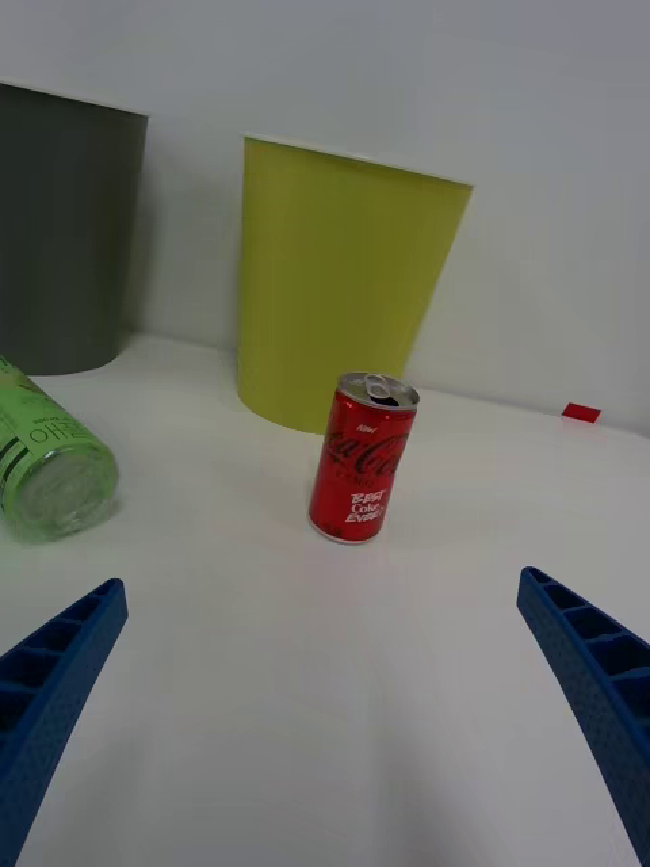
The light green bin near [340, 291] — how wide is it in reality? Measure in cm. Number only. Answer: 16.6
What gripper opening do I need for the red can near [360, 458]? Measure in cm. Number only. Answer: 5.0
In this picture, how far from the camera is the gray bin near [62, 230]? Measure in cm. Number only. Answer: 42.8
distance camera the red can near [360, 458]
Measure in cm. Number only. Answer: 32.2
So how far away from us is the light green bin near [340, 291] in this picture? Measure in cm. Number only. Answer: 41.8
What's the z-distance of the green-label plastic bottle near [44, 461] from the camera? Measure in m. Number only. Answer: 0.276
